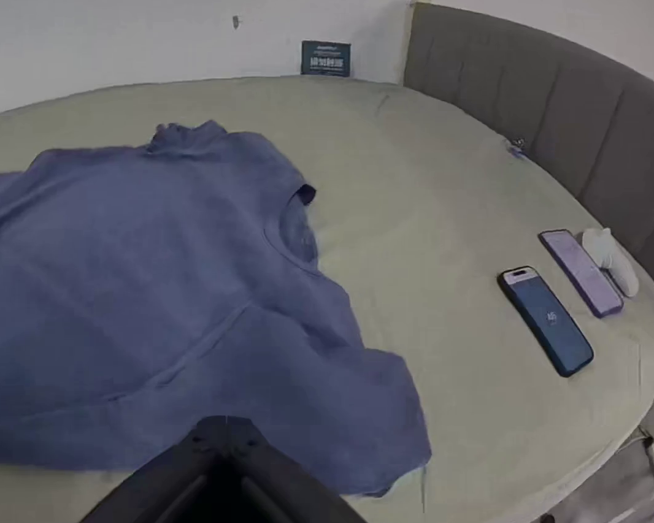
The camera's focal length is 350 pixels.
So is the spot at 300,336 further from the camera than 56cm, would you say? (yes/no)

No.

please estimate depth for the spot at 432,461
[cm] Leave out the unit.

23.9

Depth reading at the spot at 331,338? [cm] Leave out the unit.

29.0

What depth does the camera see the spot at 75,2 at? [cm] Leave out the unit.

66.6

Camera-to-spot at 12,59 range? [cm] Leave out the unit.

66.9

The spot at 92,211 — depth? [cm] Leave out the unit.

35.8

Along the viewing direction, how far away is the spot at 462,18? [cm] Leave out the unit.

79.4

